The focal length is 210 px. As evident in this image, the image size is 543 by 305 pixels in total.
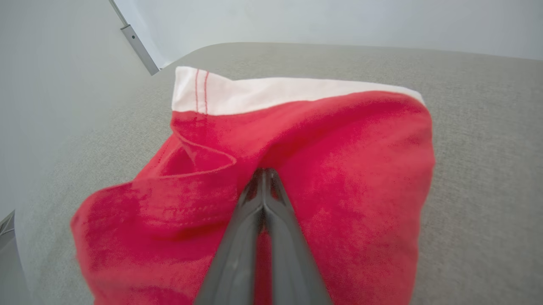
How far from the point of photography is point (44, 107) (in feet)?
1.94

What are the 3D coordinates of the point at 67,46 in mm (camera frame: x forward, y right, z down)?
(592, -610, -373)

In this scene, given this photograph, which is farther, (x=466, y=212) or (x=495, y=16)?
(x=495, y=16)

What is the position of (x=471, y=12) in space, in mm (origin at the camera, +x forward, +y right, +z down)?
(280, 290, -230)

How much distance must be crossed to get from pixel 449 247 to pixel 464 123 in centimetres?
8.6

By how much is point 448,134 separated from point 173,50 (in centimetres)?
91.2

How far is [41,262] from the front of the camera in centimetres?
17.5

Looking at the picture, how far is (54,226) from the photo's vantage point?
197 millimetres

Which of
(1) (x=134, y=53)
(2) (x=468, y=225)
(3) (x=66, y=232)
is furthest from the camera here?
(1) (x=134, y=53)

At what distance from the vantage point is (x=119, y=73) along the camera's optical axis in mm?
722

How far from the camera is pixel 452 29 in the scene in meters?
0.31

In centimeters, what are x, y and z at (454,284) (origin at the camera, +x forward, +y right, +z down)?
(8.4, 7.7, 4.7)

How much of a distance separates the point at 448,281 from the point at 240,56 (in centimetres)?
33.5

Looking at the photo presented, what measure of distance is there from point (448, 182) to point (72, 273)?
260 mm

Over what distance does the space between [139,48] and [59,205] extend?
0.76m

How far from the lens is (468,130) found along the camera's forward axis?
125 millimetres

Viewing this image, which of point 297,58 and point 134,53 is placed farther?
point 134,53

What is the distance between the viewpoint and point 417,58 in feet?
0.64

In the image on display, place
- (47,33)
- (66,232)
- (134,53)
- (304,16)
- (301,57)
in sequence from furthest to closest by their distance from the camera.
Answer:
(134,53) → (47,33) → (304,16) → (301,57) → (66,232)

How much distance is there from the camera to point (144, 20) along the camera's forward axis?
2.403ft

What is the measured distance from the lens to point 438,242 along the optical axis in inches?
3.71

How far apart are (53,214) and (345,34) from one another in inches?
20.77

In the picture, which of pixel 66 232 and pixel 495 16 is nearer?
pixel 66 232
